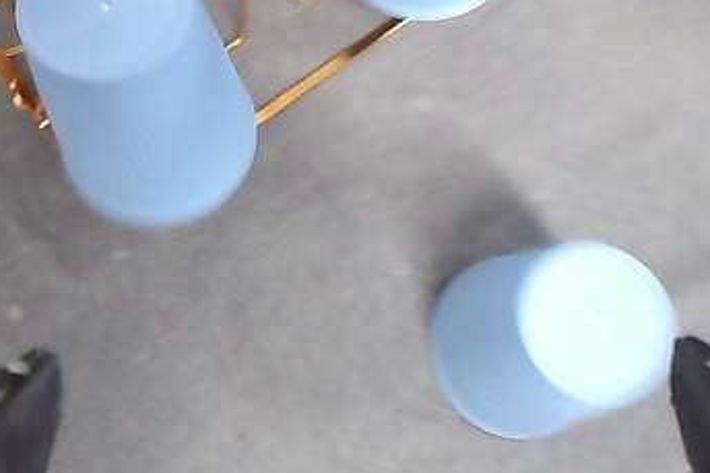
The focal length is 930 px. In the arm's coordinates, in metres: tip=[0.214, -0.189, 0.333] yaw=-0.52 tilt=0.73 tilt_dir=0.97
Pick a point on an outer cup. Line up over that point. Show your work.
Outer cup: pixel (143, 93)
Spot straight below the gripper: (320, 470)
Gap right in the picture ≈ -0.064 m
Gap up in the picture ≈ 0.111 m
Picture right, in the arm's axes = (cos(yaw), sin(yaw)) = (cos(-0.52), sin(-0.52)) = (0.868, -0.497)
Picture up, in the arm's axes = (-sin(yaw), cos(yaw)) = (0.497, 0.868)
Move = gap right · picture right + gap up · picture up = -0.064 · (0.868, -0.497) + 0.111 · (0.497, 0.868) = (0.000, 0.128) m
New position = tip + move = (0.214, -0.189) + (0.000, 0.128) = (0.214, -0.061) m
Length of the move = √(0.000² + 0.128²) = 0.128 m
Lined up to begin with (within 0.02 m)? 0.128 ≥ 0.02, so no
